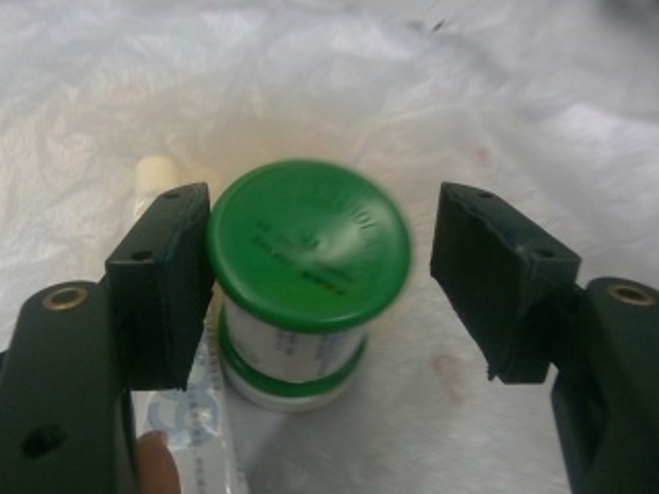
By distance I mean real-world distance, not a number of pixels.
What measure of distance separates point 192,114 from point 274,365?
0.11m

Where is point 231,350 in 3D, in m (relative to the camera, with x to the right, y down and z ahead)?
(-0.023, 0.025, 0.105)

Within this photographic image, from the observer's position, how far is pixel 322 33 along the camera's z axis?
0.702 ft

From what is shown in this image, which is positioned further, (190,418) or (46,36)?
(46,36)

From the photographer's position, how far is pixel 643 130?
20.3 centimetres

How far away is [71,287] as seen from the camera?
71 mm

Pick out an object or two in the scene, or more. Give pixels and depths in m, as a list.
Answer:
- green lid (307, 241): 0.084 m
- cream-capped tube (155, 171): 0.135 m

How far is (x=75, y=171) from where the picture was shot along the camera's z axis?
5.66 inches

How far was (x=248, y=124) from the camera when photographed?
0.561 feet

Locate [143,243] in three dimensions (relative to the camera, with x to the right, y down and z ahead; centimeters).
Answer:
(-3.2, -0.1, 7.5)

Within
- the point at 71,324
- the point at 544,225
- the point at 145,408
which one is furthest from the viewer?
the point at 544,225

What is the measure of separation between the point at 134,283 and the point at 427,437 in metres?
0.09

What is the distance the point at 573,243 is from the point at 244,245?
0.13m

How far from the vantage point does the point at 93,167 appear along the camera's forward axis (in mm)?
146

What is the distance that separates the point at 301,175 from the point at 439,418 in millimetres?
76

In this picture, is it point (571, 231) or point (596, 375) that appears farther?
point (571, 231)

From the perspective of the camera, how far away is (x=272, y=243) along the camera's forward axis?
0.08 meters

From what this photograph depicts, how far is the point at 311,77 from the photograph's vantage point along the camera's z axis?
0.20 m
